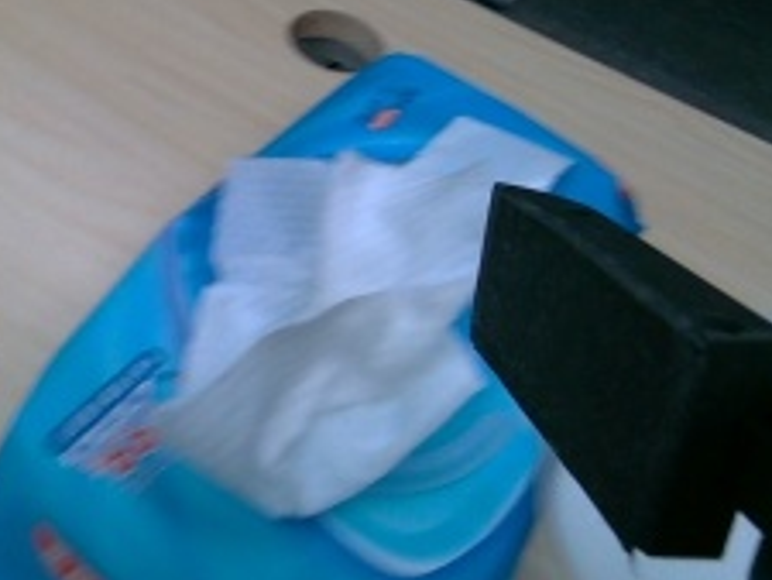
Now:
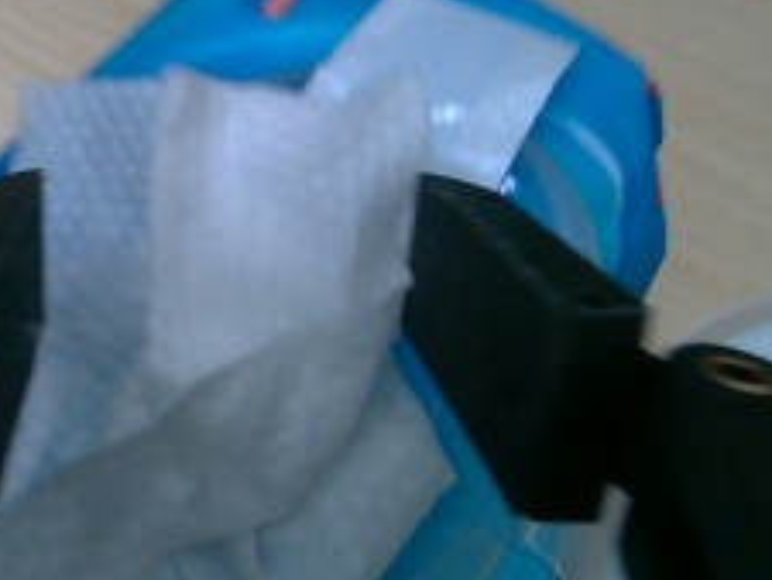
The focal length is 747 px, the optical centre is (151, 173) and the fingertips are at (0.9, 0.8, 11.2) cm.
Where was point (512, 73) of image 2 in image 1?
[530, 173]
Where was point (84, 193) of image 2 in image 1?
[262, 223]
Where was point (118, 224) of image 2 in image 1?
[283, 236]
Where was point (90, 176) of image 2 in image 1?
[266, 214]
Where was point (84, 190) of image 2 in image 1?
[262, 221]
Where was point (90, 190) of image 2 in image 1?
[266, 221]
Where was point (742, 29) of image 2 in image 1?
[730, 167]
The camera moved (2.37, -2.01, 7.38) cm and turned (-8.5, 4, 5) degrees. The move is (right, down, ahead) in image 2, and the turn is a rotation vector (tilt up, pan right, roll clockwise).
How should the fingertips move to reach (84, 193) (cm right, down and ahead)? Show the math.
Match in image 1: (262, 223)
Lens distortion: small
With the camera's turn undone = (262, 223) rotated by (8.5, -4, -5) degrees = (208, 105)
Parallax in x = 208 − 84 = 124 px
Pixels from centre = 208 − 151 = 57 px
Depth = (focal length × move right − pixels from centre × move ahead) / parallax = (747 × 2.37 − 57 × 7.38) / 124 = (1770.39 − 420.66) / 124 = 1349.73 / 124 = 10.9 cm
Right of the camera = (x − centre x) × depth / focal length = (84 − 151) × 10.9 / 747 = -1.0 cm
Down from the camera = (y − centre y) × depth / focal length = (193 − 173) × 10.9 / 747 = 0.3 cm
From the fingertips = (right, down, depth) − fingertips = (-1.0, 0.3, 10.9) − (0.9, 0.8, 11.2) = (-1.9, -0.5, -0.3) cm
Would closing now pinch that exact spot? yes
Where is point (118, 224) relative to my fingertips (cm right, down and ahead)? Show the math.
Match in image 1: (283, 236)
Lens distortion: small
With the camera's turn undone = (283, 236) rotated by (8.5, -4, -5) degrees = (230, 116)
Parallax in x = 230 − 118 = 112 px
Pixels from centre = 230 − 151 = 79 px
Depth = (focal length × move right − pixels from centre × move ahead) / parallax = (747 × 2.37 − 79 × 7.38) / 112 = (1770.39 − 583.02) / 112 = 1187.37 / 112 = 10.6 cm
Right of the camera = (x − centre x) × depth / focal length = (118 − 151) × 10.6 / 747 = -0.5 cm
Down from the camera = (y − centre y) × depth / focal length = (224 − 173) × 10.6 / 747 = 0.7 cm
From the fingertips = (right, down, depth) − fingertips = (-0.5, 0.7, 10.6) − (0.9, 0.8, 11.2) = (-1.4, -0.1, -0.6) cm
Would closing now pinch that exact spot? yes
